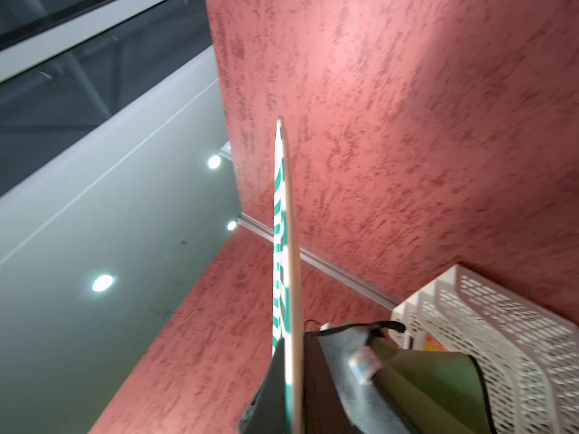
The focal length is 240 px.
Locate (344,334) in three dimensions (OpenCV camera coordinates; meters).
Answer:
(0.084, 0.167, 0.372)

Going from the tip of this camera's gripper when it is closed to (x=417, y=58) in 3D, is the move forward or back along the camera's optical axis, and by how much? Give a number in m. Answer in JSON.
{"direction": "forward", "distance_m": 0.235}

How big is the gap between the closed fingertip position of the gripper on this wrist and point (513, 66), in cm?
40.1

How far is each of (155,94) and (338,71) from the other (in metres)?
1.784

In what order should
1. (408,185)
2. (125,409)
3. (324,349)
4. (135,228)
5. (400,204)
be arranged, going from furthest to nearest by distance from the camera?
(135,228), (125,409), (400,204), (408,185), (324,349)

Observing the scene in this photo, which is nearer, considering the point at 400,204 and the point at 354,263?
the point at 400,204

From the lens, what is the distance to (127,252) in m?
2.081

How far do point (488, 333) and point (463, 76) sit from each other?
0.546 meters

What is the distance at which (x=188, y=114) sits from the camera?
6.766 ft

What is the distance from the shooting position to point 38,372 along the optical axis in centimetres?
179.0

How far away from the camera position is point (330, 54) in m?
0.384

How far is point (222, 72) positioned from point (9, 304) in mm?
1893

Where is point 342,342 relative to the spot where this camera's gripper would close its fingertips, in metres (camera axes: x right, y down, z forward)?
(0.076, 0.124, 0.267)

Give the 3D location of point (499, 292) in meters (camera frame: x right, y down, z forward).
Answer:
(0.483, 0.161, 0.551)

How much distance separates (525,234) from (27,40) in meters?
1.793

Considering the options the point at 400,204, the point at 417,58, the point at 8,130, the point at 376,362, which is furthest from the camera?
the point at 8,130

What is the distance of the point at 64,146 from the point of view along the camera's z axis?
1.621 m

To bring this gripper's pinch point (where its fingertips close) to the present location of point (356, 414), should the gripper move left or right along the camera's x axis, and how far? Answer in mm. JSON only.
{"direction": "right", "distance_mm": 78}

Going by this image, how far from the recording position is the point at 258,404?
6.4 cm

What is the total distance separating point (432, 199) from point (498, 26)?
0.281 m

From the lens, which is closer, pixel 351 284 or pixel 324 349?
pixel 324 349

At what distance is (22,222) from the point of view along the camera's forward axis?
133.3cm

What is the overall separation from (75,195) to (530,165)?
2.035 meters

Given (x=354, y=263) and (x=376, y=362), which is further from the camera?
(x=354, y=263)

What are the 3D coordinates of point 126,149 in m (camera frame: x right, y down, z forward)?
(-1.123, -0.438, 1.698)

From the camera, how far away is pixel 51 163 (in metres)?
1.388

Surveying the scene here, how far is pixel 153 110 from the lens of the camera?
176.2 centimetres
